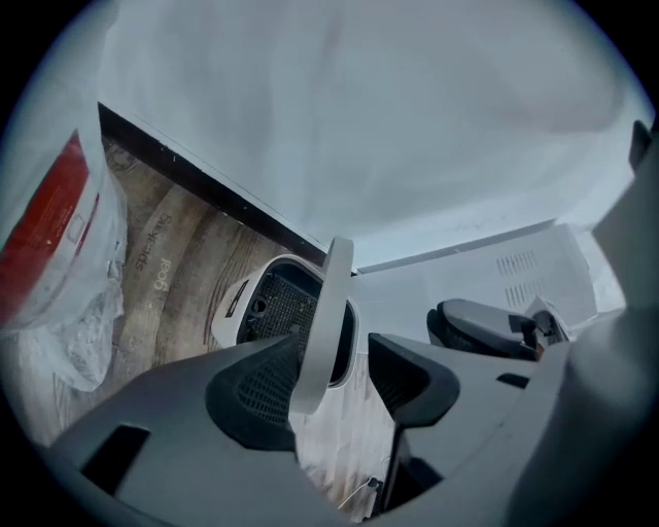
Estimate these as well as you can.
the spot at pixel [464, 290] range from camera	33.9 cm.
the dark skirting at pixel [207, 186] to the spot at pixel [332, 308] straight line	32.7 cm.
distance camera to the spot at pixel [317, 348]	8.5 cm.
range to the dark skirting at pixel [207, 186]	23.6 cm.
